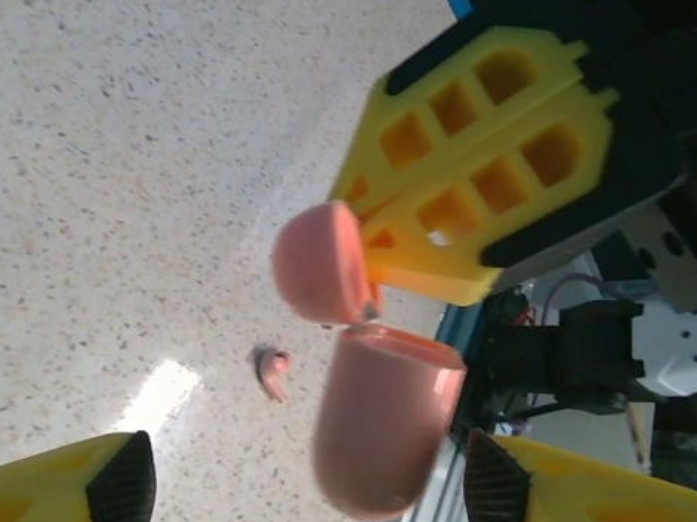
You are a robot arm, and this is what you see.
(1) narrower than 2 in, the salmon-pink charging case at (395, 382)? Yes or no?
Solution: yes
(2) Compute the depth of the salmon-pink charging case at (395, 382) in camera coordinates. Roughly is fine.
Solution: The camera is 9 cm from the salmon-pink charging case at (395, 382).
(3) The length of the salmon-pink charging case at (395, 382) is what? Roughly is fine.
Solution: My estimate is 3 cm.
